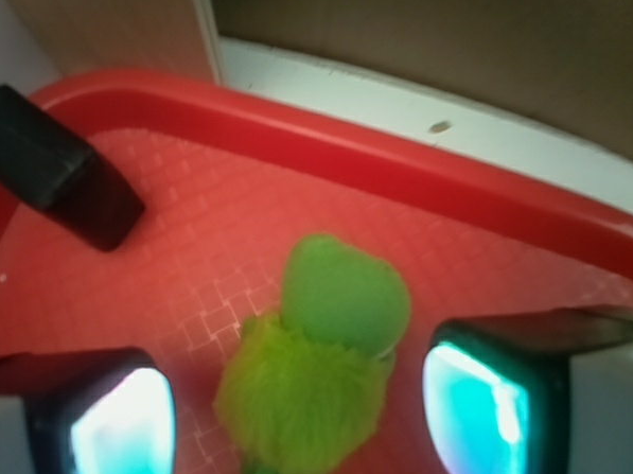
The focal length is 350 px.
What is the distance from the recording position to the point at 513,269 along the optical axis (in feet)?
0.426

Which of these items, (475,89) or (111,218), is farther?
(475,89)

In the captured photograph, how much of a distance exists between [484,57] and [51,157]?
15.0cm

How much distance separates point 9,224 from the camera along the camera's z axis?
0.380ft

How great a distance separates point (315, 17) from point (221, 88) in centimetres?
5.2

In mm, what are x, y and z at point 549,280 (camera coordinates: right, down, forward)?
(88, 16, 130)

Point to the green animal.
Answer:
(311,381)

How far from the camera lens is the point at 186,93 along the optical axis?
115 mm

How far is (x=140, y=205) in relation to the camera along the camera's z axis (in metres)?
0.117

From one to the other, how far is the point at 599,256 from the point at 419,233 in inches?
2.76

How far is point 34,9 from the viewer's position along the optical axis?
0.332 feet

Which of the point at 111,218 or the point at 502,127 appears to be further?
the point at 502,127

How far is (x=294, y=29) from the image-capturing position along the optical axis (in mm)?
142

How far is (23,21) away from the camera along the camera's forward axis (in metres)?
0.107

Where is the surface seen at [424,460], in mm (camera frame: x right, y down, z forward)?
(35, 72, 108)

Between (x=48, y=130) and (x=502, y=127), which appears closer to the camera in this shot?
(x=48, y=130)

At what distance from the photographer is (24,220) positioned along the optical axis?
117 millimetres

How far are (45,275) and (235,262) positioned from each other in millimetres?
67
